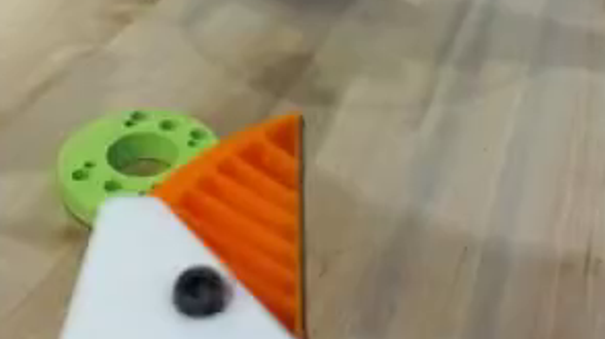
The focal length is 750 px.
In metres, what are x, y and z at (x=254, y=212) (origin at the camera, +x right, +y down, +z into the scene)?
(-0.010, 0.009, 0.163)

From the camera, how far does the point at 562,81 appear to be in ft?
1.75

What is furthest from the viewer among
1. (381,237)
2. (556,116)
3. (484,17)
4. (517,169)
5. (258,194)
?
(484,17)

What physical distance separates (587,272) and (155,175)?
23.5 cm

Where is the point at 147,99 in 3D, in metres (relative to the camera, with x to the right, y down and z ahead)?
(-0.099, -0.045, 0.477)

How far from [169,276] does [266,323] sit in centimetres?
2.0

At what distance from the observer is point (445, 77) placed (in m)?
0.52

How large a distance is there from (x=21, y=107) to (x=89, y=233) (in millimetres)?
121

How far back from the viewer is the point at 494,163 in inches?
17.89

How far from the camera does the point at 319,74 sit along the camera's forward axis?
0.51 m

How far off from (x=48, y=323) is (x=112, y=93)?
180 millimetres

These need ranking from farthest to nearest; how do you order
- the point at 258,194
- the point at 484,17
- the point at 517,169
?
the point at 484,17 → the point at 517,169 → the point at 258,194

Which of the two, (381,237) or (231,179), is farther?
(381,237)

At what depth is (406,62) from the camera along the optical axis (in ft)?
1.75

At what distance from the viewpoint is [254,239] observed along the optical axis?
0.511 ft

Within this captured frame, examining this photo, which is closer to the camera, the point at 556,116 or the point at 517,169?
the point at 517,169

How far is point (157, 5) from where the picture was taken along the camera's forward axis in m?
0.57

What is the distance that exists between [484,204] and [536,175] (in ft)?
0.15

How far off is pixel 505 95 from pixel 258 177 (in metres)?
0.38

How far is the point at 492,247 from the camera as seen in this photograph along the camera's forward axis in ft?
1.31

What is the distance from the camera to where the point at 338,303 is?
0.36 meters

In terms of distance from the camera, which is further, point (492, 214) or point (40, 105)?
point (40, 105)

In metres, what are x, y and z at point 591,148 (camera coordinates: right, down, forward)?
(0.182, -0.013, 0.473)
